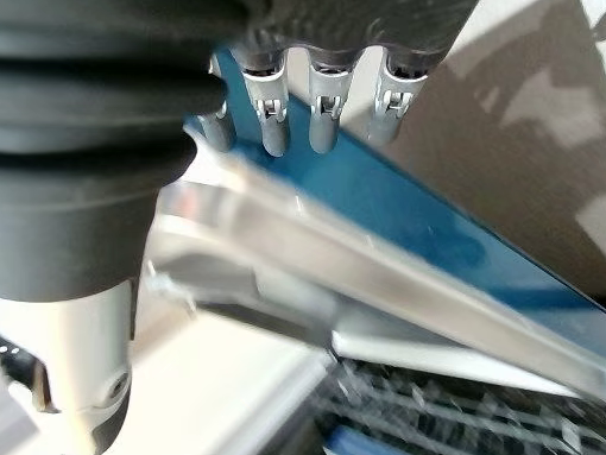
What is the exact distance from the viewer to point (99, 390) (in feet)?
0.306

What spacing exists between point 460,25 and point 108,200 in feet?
0.278

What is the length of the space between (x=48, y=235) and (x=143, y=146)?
0.073 feet

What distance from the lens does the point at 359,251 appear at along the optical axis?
17.1cm

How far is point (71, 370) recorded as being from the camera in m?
0.085

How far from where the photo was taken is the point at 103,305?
77 millimetres

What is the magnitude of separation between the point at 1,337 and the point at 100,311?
28mm

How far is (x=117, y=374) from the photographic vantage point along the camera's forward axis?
0.310 ft

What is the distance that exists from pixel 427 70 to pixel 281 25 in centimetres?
5.9

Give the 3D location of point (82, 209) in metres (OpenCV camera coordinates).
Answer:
(-0.036, -0.003, 0.059)

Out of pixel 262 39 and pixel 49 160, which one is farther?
pixel 262 39

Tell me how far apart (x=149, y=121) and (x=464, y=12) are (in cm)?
7.0

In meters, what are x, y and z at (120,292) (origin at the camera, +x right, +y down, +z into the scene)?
(-0.040, 0.014, 0.079)

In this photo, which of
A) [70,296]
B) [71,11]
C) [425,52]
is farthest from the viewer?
[425,52]

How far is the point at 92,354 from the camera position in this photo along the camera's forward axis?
84 mm

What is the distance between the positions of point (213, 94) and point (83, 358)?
0.067 meters

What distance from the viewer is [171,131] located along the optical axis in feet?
0.214

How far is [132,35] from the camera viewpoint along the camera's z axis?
0.166 ft

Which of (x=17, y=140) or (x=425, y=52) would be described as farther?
(x=425, y=52)

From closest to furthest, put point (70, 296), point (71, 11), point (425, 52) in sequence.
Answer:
point (71, 11), point (70, 296), point (425, 52)

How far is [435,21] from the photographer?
0.086 metres

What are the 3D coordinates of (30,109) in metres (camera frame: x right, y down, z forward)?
(-0.036, -0.015, 0.049)
